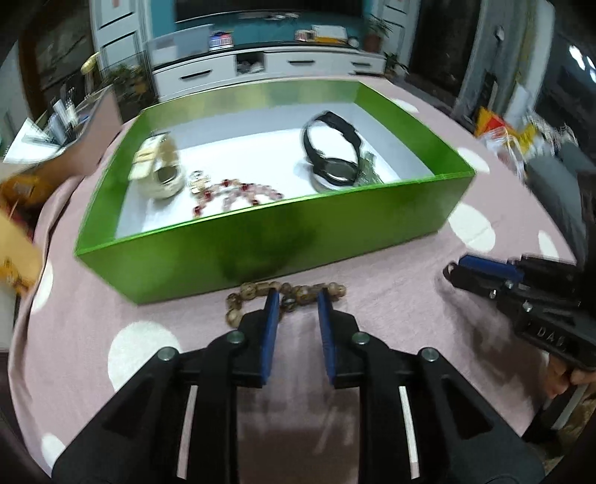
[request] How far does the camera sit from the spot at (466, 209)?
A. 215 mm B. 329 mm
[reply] A
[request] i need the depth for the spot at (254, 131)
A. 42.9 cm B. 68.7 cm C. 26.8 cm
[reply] C
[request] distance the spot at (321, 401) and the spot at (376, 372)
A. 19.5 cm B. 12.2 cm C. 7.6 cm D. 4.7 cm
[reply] C
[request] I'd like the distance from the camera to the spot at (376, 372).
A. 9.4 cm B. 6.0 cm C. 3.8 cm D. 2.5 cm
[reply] B
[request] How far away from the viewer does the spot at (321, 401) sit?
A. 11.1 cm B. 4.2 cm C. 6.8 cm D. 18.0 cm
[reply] A
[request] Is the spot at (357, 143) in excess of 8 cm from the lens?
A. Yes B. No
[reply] A
